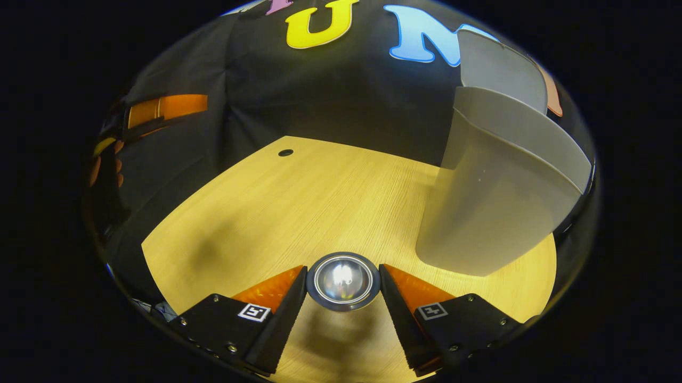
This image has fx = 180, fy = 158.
<question>Determine whether the spot at 235,131 is located at a distance greater than 25 centimetres from the camera. True or false?</question>
<answer>True.</answer>
<question>Determine whether the desk seen at 298,207 is located at a distance greater than 16 centimetres from the camera. True or false?</question>
<answer>True.</answer>
<question>Determine whether the can seen at 343,280 is located at a distance greater than 9 centimetres from the camera. True or false?</question>
<answer>True.</answer>
<question>Determine whether the spot at 337,138 is located at a distance greater than 30 centimetres from the camera. True or false?</question>
<answer>True.</answer>
<question>Determine whether the spot at 273,155 is located at a distance greater than 100 centimetres from the camera. True or false?</question>
<answer>False.</answer>
